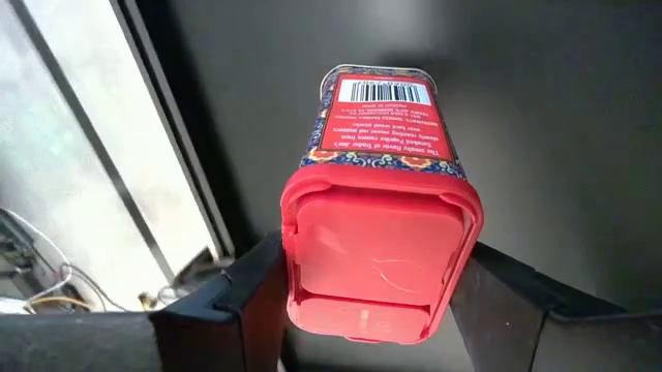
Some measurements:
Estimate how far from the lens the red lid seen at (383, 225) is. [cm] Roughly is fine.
Roughly 8 centimeters.

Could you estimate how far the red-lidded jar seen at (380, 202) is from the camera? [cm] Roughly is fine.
Roughly 7 centimeters.

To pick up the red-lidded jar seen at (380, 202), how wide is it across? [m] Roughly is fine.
Roughly 0.04 meters.

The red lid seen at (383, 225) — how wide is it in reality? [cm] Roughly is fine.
Roughly 4 centimeters.

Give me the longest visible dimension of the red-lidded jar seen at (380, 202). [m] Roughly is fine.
Roughly 0.09 meters.

